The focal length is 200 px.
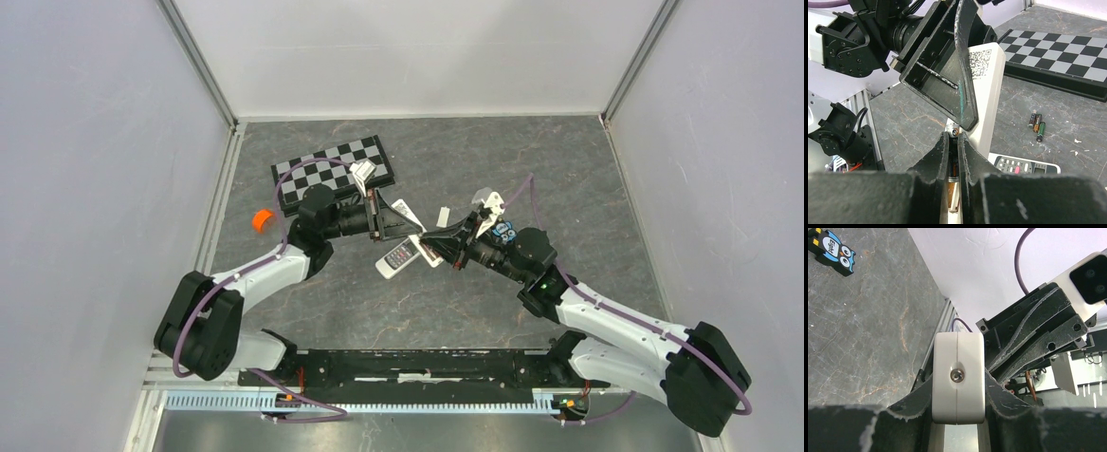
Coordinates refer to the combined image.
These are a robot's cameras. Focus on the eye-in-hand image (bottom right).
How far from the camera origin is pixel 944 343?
3.01 inches

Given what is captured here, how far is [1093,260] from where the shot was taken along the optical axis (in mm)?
185

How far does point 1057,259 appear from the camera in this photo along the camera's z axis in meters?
0.65

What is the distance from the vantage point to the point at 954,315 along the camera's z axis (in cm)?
80.8

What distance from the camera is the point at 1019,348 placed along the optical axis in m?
0.18

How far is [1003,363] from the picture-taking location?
0.17 meters

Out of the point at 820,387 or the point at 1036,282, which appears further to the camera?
the point at 1036,282

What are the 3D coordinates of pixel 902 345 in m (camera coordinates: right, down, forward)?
(-0.122, 0.013, 0.458)

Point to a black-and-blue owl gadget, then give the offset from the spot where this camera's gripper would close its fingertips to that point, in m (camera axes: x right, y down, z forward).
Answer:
(831, 251), offset (-0.199, -0.158, 0.170)

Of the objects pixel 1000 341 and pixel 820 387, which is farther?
pixel 820 387

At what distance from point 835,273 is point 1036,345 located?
337 mm

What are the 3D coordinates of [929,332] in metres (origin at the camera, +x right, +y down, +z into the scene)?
(-0.080, -0.021, 0.586)

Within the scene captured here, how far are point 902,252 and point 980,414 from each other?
57.6 cm

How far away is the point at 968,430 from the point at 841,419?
0.69 meters

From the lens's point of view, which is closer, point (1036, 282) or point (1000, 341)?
point (1000, 341)

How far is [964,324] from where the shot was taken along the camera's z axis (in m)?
0.86

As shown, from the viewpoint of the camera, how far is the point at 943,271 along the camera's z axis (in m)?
0.72

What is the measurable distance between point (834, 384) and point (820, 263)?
0.19m
